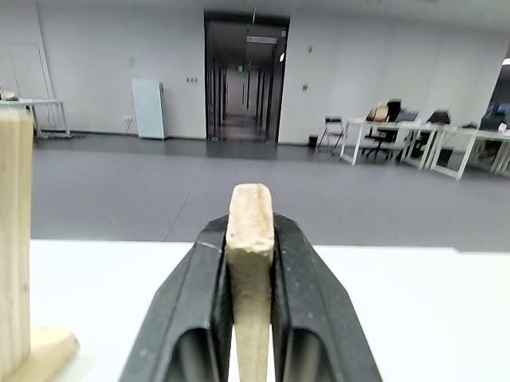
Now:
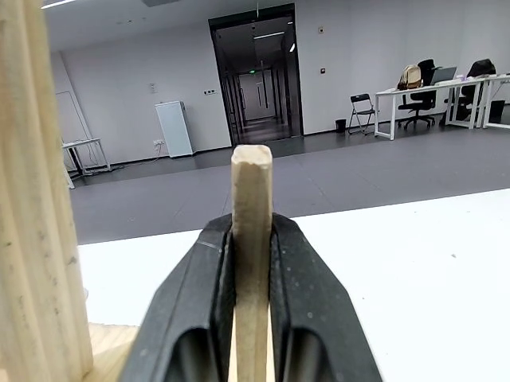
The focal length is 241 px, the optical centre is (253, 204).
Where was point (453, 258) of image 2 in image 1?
hidden
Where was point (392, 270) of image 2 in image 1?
hidden
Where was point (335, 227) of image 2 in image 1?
hidden
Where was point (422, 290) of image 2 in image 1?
hidden
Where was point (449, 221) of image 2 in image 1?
hidden
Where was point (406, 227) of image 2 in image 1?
hidden
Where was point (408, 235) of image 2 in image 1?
hidden
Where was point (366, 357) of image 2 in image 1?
on the gripper
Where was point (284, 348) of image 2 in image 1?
on the gripper
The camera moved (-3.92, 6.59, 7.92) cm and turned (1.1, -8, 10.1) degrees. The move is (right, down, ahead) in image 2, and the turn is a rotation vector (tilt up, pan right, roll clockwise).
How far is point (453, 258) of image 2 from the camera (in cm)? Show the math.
Same point in image 1: hidden, so can't triangulate
Depth ≈ 24.2 cm
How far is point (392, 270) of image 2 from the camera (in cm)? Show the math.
Same point in image 1: hidden, so can't triangulate
Depth ≈ 24.2 cm
